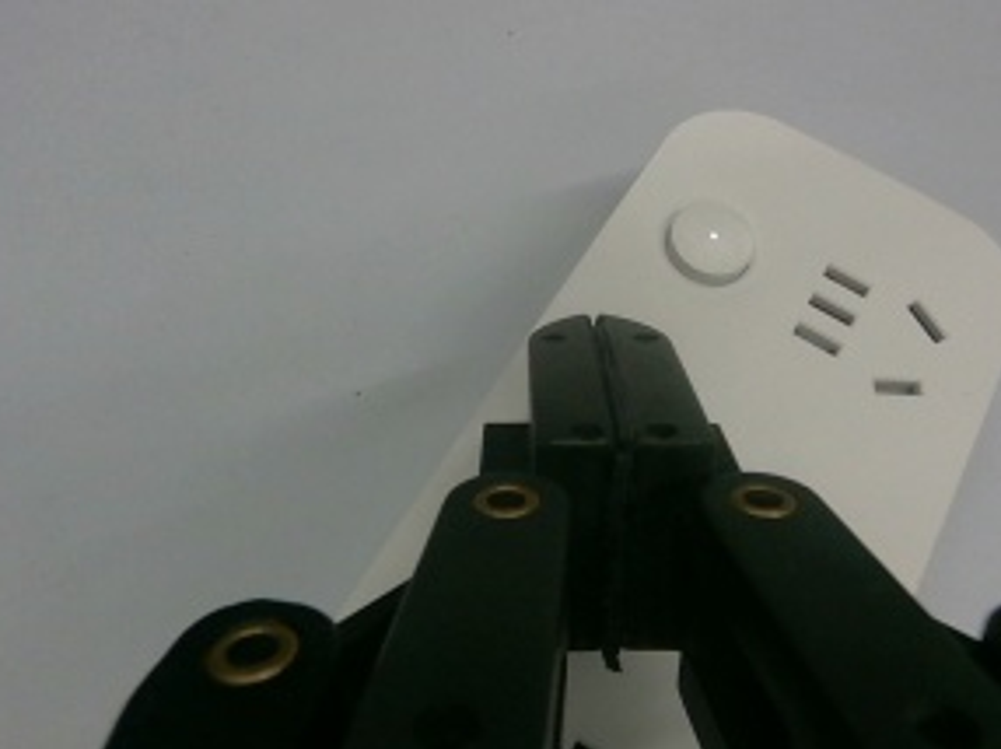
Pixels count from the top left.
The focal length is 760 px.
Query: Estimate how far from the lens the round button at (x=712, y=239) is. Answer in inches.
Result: The round button at (x=712, y=239) sits about 4.9 in away.
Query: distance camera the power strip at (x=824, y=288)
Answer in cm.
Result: Around 12.5 cm.
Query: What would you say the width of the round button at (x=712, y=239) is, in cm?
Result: 1.5 cm
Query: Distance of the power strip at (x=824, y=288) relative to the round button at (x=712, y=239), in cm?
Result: It comes to 2.0 cm.
